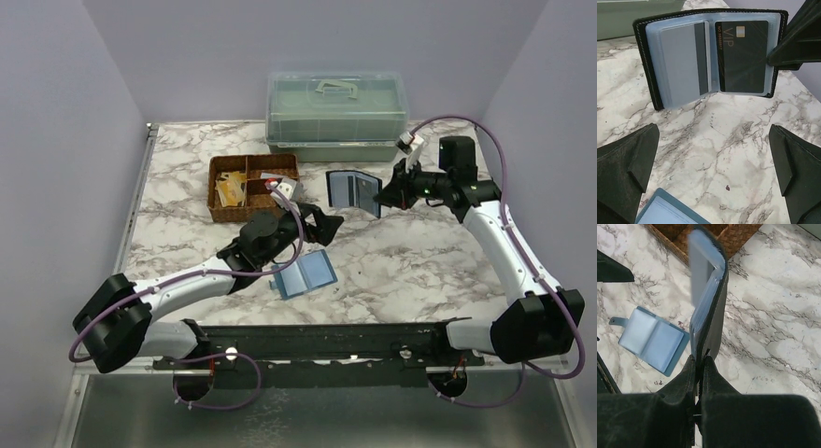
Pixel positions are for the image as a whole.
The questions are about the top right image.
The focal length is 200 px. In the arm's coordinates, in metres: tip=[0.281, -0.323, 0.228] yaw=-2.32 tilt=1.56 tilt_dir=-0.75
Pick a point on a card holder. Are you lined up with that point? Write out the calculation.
Card holder: at (710, 47)
Spot straight below the gripper: (661, 196)
Gap right in the picture ≈ -0.005 m (measured in the arm's xy plane; from this camera angle, the point appears right of the landing spot)
Gap up in the picture ≈ 0.104 m
Picture right, in the arm's axes = (cos(yaw), sin(yaw)) = (cos(-2.32), sin(-2.32)) = (-0.681, -0.732)
Picture up, in the arm's axes = (-sin(yaw), cos(yaw)) = (0.732, -0.681)
Move = gap right * picture right + gap up * picture up = -0.005 * (-0.681, -0.732) + 0.104 * (0.732, -0.681) = (0.080, -0.067) m
Target = tip + move = (0.281, -0.323) + (0.080, -0.067) = (0.361, -0.390) m
Length of the move = sqrt(0.080^2 + (-0.067)^2) = 0.104 m
Lined up (within 0.02 m)? 0.104 >= 0.02, so no
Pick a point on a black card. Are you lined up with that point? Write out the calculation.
Black card: at (742, 57)
Spot straight below the gripper: (661, 196)
Gap right in the picture ≈ 0.029 m
Gap up in the picture ≈ 0.098 m
Picture right, in the arm's axes = (cos(yaw), sin(yaw)) = (cos(-2.32), sin(-2.32)) = (-0.681, -0.732)
Picture up, in the arm's axes = (-sin(yaw), cos(yaw)) = (0.732, -0.681)
Move = gap right * picture right + gap up * picture up = 0.029 * (-0.681, -0.732) + 0.098 * (0.732, -0.681) = (0.052, -0.088) m
Target = tip + move = (0.281, -0.323) + (0.052, -0.088) = (0.333, -0.411) m
Length of the move = sqrt(0.052^2 + (-0.088)^2) = 0.102 m
Lined up (within 0.02 m)? 0.102 >= 0.02, so no
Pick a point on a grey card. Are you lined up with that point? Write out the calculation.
Grey card: at (680, 62)
Spot straight below the gripper: (661, 196)
Gap right in the picture ≈ -0.032 m (measured in the arm's xy plane; from this camera angle, the point appears right of the landing spot)
Gap up in the picture ≈ 0.084 m
Picture right, in the arm's axes = (cos(yaw), sin(yaw)) = (cos(-2.32), sin(-2.32)) = (-0.681, -0.732)
Picture up, in the arm's axes = (-sin(yaw), cos(yaw)) = (0.732, -0.681)
Move = gap right * picture right + gap up * picture up = -0.032 * (-0.681, -0.732) + 0.084 * (0.732, -0.681) = (0.083, -0.034) m
Target = tip + move = (0.281, -0.323) + (0.083, -0.034) = (0.364, -0.357) m
Length of the move = sqrt(0.083^2 + (-0.034)^2) = 0.090 m
Lined up (within 0.02 m)? 0.090 >= 0.02, so no
